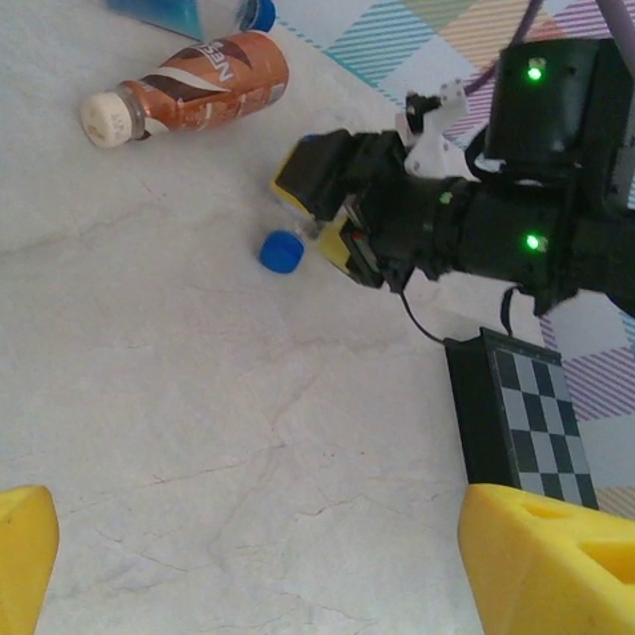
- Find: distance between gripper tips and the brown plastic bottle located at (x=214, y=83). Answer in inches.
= 12.9
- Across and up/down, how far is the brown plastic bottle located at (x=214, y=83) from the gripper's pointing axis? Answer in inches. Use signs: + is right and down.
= [-1.0, -2.4]
